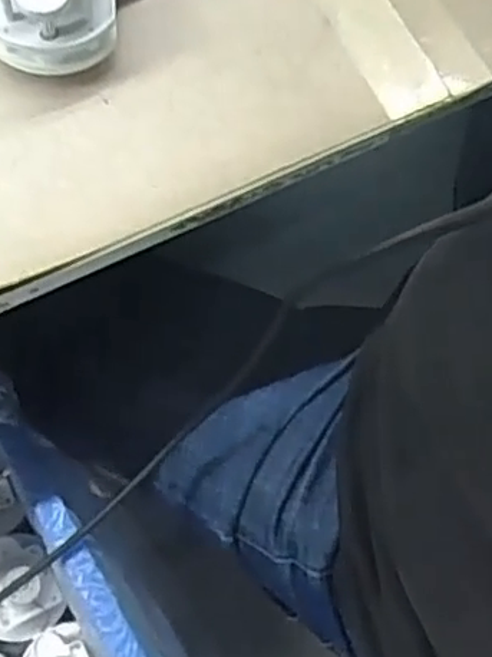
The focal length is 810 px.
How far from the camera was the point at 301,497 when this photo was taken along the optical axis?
1.552 feet

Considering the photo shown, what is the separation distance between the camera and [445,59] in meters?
0.387

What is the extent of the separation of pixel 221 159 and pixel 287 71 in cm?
5.5

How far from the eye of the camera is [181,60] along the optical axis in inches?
14.50

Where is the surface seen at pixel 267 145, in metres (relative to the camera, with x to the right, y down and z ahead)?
(0.009, -0.080, 0.361)

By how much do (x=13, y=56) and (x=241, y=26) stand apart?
0.106 metres

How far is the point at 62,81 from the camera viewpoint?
1.170 feet

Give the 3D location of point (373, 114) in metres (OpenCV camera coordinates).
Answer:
(0.056, -0.096, 0.373)

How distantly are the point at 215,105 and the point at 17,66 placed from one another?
0.088 metres

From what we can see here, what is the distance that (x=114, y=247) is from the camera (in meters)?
0.343

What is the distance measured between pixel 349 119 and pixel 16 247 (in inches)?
6.20

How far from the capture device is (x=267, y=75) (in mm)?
371

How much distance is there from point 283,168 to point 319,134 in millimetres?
23

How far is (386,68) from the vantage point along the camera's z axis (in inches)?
15.00

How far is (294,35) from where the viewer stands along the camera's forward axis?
378 millimetres

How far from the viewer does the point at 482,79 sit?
38.6 cm

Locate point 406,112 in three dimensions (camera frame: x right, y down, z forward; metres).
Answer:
(0.071, -0.097, 0.377)

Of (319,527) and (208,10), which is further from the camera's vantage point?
(319,527)

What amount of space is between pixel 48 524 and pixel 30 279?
0.631ft

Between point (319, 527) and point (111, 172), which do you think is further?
point (319, 527)
